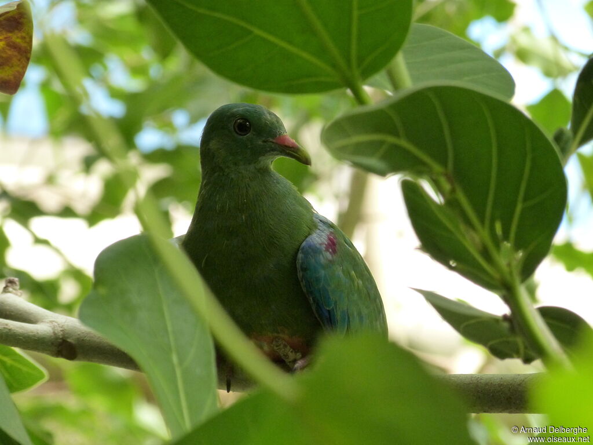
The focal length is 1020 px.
Find the true width of the large green leaf at pixel x=464, y=173. Tell me briefly.
The large green leaf at pixel x=464, y=173 is approximately 3.0 inches in width.

distance camera the large green leaf at pixel x=464, y=173
Tell me briefly.
The camera is separated from the large green leaf at pixel x=464, y=173 by 19.1 inches.

